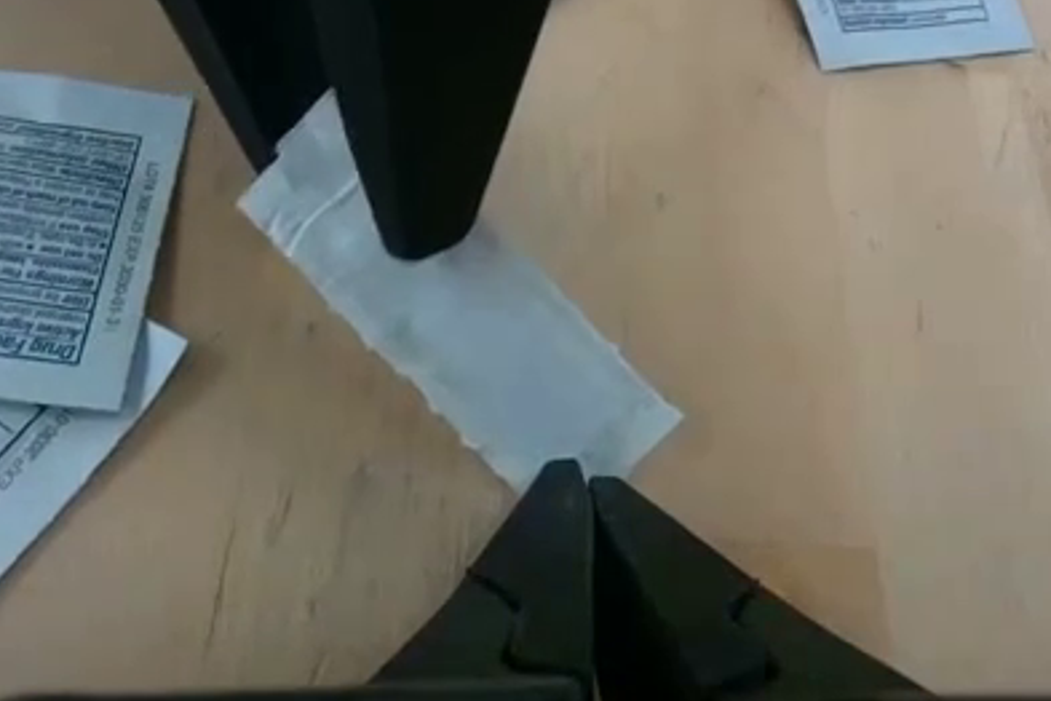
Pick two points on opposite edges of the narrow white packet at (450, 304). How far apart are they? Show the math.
True size: about 6.1 cm
Endpoints: (284, 138), (620, 475)
Apparent size = sqrt((620 - 284)^2 + (475 - 138)^2) = 476 px
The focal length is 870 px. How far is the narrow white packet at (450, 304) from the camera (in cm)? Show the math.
Depth = focal length * true size / apparent size = 870 * 6.1 / 476 = 11.1 cm
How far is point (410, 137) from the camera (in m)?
0.09
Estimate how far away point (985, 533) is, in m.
0.12
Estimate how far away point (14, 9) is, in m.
0.12
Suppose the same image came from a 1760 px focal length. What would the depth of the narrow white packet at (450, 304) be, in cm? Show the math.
Depth = focal length * true size / apparent size = 1760 * 6.1 / 476 = 22.6 cm
